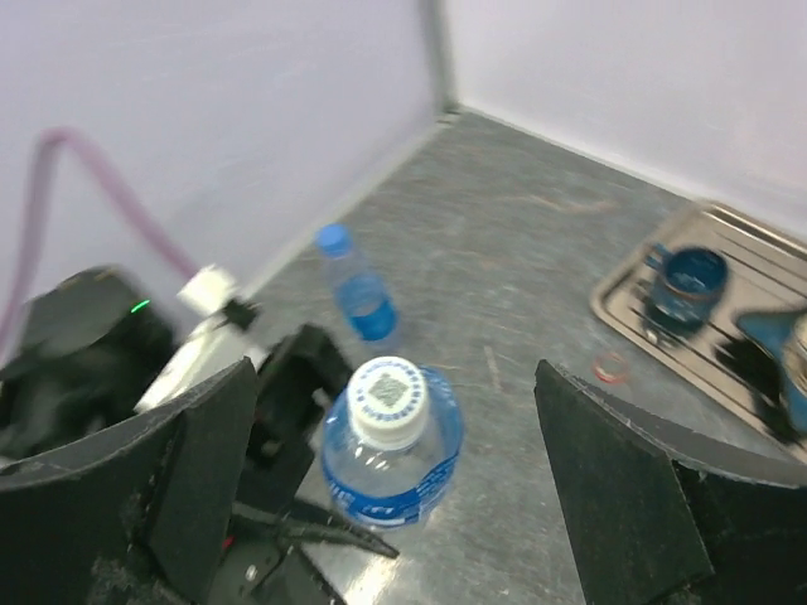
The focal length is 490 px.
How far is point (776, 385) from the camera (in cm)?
54.8
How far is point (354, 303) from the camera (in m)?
0.576
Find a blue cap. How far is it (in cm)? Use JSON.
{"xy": [334, 242], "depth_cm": 51.1}
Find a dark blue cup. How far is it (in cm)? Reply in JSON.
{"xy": [687, 289], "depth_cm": 61.2}
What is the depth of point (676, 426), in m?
0.095
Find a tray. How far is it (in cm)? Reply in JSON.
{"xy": [766, 259], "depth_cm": 63.5}
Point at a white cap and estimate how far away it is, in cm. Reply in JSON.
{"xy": [387, 393], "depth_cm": 18.8}
